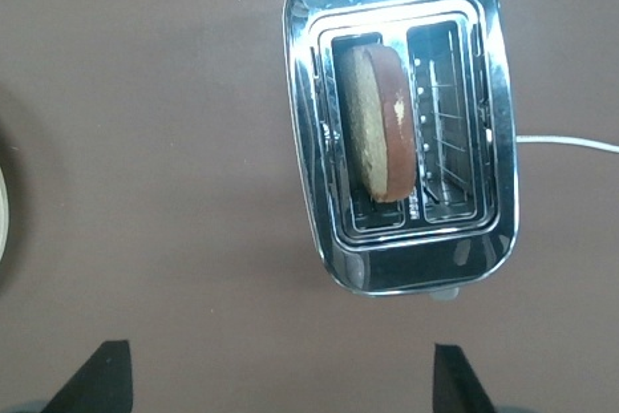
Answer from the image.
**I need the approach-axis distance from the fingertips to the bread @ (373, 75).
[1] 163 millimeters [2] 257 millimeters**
1

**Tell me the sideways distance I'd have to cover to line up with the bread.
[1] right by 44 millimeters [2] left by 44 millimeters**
1

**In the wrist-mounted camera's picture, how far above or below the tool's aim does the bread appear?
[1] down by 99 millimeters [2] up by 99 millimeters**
2

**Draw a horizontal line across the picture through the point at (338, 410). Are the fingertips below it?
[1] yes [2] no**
2

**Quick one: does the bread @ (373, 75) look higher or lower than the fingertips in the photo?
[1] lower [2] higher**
2

